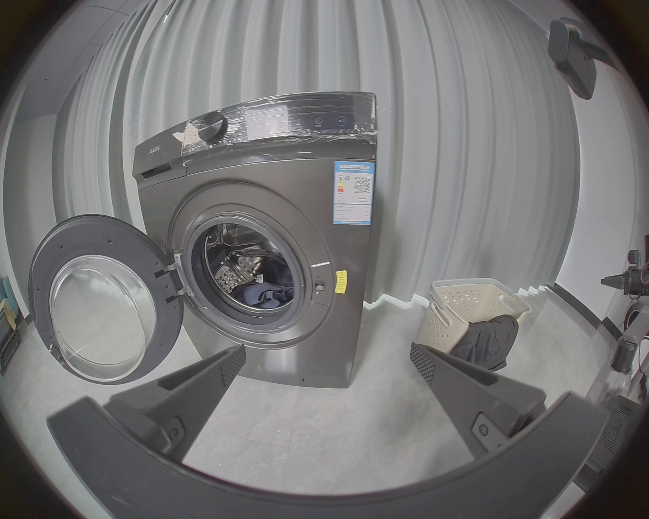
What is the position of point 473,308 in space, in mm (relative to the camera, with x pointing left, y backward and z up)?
(-700, -653, -232)

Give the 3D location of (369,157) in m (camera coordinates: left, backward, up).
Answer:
(-0.078, -0.268, 0.172)

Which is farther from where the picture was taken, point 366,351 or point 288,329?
point 366,351

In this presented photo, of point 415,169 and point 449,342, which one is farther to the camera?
point 415,169

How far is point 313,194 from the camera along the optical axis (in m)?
0.30

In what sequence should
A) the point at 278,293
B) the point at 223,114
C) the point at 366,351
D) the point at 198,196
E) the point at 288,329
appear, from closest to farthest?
the point at 223,114
the point at 198,196
the point at 288,329
the point at 278,293
the point at 366,351

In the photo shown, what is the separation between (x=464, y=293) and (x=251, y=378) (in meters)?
0.95

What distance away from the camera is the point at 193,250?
0.38 meters

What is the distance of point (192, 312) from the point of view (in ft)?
1.49

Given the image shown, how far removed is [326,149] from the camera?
0.27 meters

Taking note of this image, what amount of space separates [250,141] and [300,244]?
0.709 feet

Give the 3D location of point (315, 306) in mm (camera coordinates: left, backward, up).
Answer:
(21, -406, -113)

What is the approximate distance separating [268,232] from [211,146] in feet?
0.68

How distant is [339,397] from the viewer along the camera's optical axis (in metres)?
0.54

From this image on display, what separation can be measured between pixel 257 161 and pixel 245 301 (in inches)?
18.45

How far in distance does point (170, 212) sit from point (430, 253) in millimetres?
1172

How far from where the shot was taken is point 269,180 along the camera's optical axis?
0.963 ft

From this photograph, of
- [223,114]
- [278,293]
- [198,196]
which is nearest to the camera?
[223,114]

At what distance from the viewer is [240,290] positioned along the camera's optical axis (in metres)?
0.63

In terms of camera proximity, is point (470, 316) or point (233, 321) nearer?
point (233, 321)

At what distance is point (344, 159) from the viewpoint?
271mm

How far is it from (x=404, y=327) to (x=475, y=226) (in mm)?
719

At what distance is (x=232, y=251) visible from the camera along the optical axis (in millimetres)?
708
